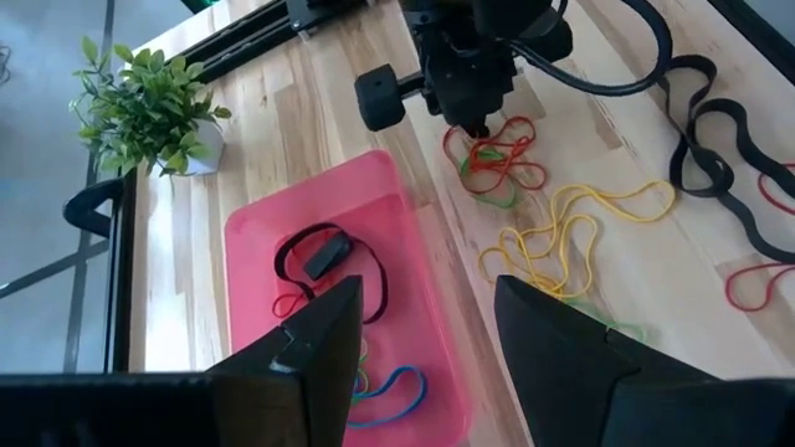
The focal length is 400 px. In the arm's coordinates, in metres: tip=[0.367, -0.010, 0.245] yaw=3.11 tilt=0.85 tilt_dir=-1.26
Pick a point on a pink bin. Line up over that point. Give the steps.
Pink bin: at (352, 198)
Spot straight below the gripper: (525, 374)
Offset right in the picture ≈ -0.155 m
Offset up in the picture ≈ 0.182 m
Picture right, in the arm's axes = (cos(yaw), sin(yaw)) = (cos(3.11), sin(3.11)) = (-1.000, 0.032)
Picture up, in the arm's axes = (-sin(yaw), cos(yaw)) = (-0.032, -1.000)
Move = offset right × picture right + offset up × picture up = -0.155 × (-1.000, 0.032) + 0.182 × (-0.032, -1.000) = (0.149, -0.187) m
New position = tip + move = (0.367, -0.010) + (0.149, -0.187) = (0.516, -0.197) m
Distance to move = √(0.149² + (-0.187)²) = 0.239 m
Lined up before the move (within 0.02 m)? 0.239 ≥ 0.02, so no
